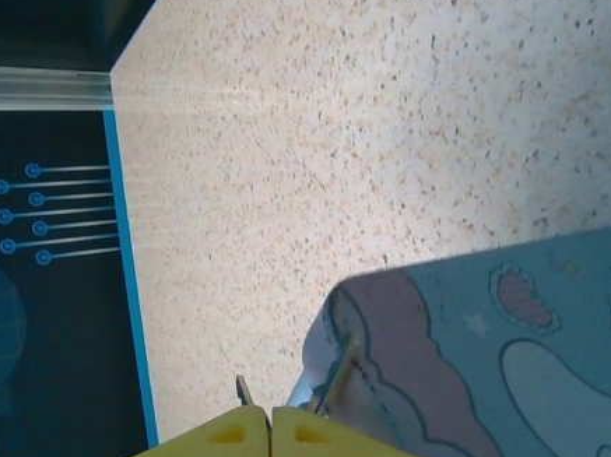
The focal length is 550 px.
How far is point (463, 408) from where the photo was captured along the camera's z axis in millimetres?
109

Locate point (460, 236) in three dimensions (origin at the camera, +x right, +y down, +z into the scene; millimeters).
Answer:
(66, 4, 239)

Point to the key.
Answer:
(241,389)

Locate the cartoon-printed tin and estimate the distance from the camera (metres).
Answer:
(541, 352), 0.124 metres

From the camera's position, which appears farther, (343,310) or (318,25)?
(318,25)

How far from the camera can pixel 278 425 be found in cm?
8.2

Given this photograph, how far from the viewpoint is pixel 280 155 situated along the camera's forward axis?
350 mm

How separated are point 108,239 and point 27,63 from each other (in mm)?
237

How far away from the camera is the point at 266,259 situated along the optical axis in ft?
1.24

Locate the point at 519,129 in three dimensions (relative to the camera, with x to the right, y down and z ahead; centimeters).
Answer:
(8.0, -3.7, 21.1)

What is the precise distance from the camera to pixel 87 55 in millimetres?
638

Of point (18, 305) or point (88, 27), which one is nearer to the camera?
point (88, 27)

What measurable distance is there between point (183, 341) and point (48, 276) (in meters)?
0.24

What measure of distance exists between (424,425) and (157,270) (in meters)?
0.50

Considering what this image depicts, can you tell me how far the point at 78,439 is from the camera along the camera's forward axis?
0.65 meters

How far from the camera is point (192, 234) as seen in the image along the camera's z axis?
1.575 ft

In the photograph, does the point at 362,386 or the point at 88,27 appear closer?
the point at 362,386

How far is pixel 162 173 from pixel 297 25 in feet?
0.83

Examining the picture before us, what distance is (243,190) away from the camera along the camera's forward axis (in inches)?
15.47
